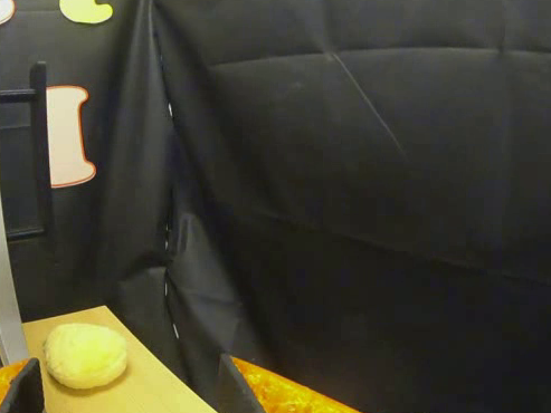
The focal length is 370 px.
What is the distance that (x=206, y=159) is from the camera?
974mm

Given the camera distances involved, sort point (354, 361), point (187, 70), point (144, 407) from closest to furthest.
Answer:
point (144, 407) → point (354, 361) → point (187, 70)

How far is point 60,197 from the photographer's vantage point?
826 mm

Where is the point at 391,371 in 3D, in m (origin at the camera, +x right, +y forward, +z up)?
(0.282, 0.666, -0.371)

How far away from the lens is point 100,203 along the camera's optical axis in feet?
3.05

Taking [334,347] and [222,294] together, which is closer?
[334,347]

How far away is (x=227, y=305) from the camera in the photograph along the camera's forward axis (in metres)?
1.04

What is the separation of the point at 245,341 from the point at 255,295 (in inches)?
7.56

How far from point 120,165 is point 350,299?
752 mm

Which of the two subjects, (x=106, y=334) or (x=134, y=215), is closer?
(x=106, y=334)

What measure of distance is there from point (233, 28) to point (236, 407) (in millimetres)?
887

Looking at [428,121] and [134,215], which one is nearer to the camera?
[428,121]

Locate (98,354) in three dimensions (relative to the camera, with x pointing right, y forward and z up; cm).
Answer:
(-31.2, 56.5, -32.7)

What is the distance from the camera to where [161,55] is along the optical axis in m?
1.00

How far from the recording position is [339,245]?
2.379 ft

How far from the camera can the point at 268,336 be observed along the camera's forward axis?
3.027 feet

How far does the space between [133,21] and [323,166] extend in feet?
2.71

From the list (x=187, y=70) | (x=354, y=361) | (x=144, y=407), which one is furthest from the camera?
(x=187, y=70)

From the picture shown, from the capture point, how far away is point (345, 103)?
2.127ft

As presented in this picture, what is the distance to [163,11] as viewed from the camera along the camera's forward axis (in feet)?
3.08

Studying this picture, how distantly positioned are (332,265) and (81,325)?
21.58 inches

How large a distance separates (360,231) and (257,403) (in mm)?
597

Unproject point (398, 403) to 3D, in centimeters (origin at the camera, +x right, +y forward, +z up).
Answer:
(32.5, 65.6, -46.1)
